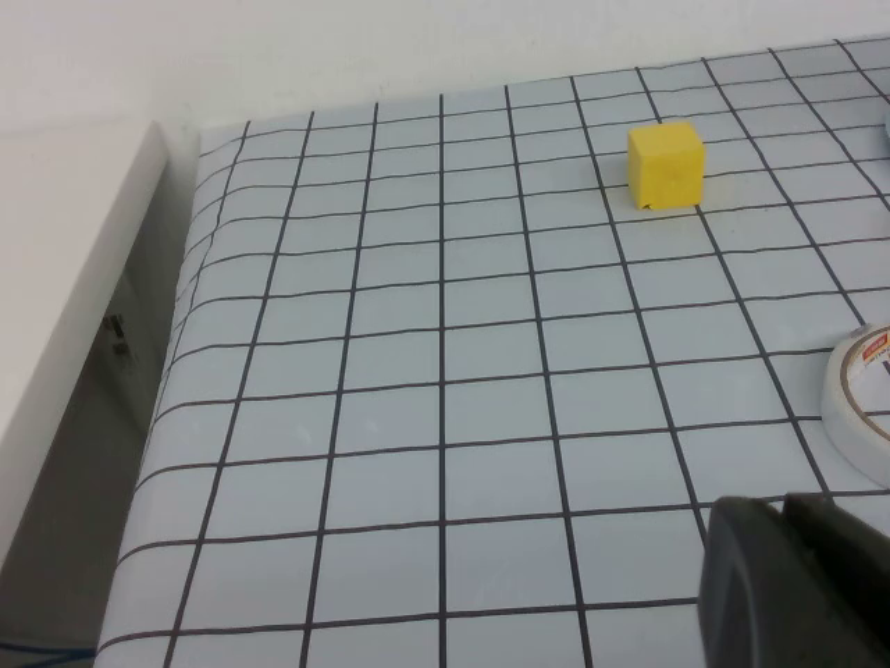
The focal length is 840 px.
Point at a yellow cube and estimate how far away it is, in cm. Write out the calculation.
Position in the image: (664, 164)
Edge pixels: (666, 123), (666, 209)
Span in pixels = 209 - 123 = 86 px
True span ≈ 4.9 cm
Distance from the camera = focal length * true span / span in pixels = 840 * 4.9 / 86 = 47.9 cm
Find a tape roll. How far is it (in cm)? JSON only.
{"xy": [865, 401], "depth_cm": 35.4}
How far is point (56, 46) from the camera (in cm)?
61.7
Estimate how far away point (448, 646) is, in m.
0.293
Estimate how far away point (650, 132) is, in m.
0.485
